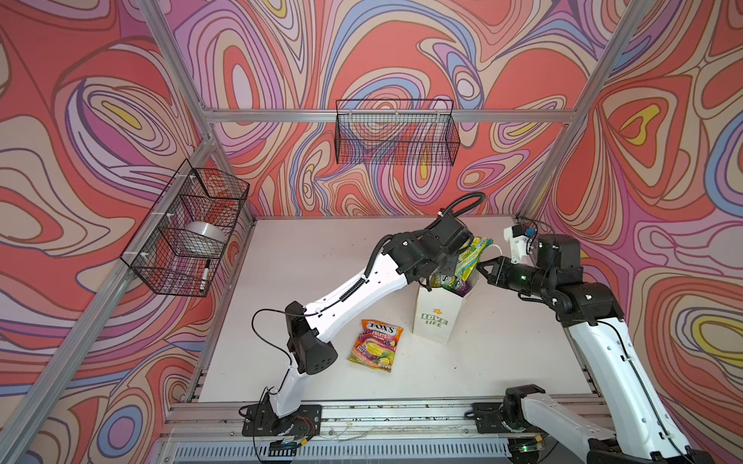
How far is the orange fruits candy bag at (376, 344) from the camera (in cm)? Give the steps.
Opposite edges: (356, 338), (396, 349)
True span ≈ 12.5 cm
Apparent span = √((396 - 356)² + (349 - 338)²) = 41 px
Focal length ≈ 280 px
Depth = focal length · true span / apparent span = 280 · 12.5 / 41 = 85.4 cm
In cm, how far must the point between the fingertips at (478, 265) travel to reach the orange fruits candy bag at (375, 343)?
37.9
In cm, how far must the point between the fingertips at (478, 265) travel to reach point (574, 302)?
26.4
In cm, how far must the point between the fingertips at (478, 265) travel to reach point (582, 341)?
28.5
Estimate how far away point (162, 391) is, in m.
0.74
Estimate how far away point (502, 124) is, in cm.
97.9
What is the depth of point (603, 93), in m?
0.85
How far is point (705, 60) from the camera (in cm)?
57.9
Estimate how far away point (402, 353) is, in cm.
86.1
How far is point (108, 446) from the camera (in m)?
0.59
